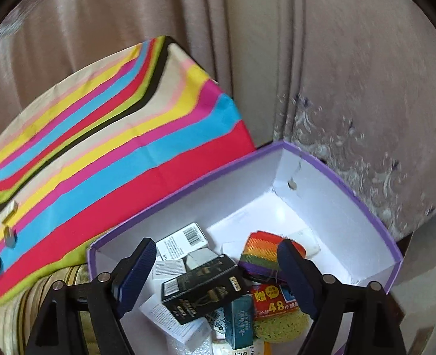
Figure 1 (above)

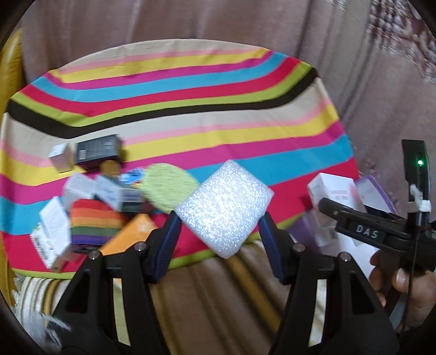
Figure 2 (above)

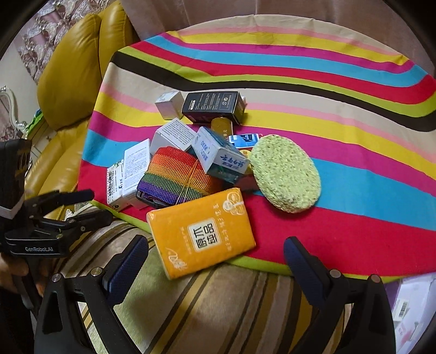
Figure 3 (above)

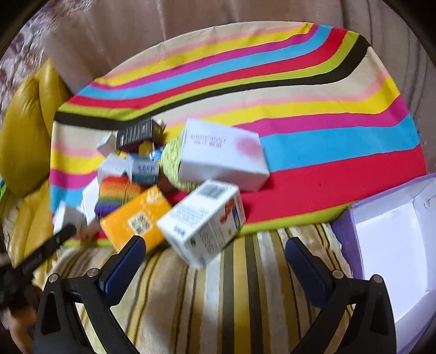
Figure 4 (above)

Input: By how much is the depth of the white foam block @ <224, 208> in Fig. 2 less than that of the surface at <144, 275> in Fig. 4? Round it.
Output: 2 centimeters
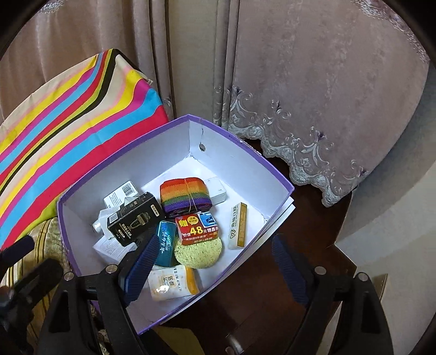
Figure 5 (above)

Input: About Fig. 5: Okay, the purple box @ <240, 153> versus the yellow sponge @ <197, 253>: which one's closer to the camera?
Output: The yellow sponge
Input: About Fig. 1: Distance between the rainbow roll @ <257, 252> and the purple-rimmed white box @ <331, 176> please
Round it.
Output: About 13 centimeters
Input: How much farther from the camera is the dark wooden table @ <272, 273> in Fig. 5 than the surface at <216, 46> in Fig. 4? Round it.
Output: 31 centimeters
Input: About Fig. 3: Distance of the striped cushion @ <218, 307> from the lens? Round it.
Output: About 9 centimeters
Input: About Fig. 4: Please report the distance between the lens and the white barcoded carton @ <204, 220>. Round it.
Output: About 12 centimeters
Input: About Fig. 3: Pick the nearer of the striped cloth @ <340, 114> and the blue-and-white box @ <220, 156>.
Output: The blue-and-white box
